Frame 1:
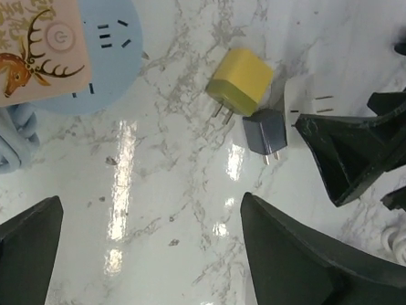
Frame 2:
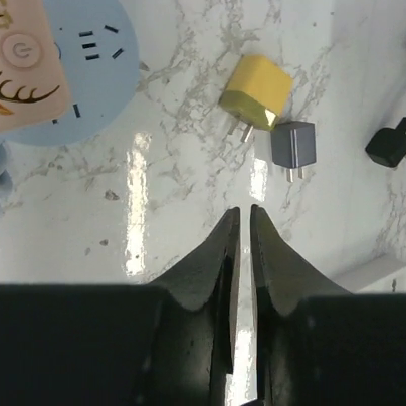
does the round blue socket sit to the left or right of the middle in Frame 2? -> Left.
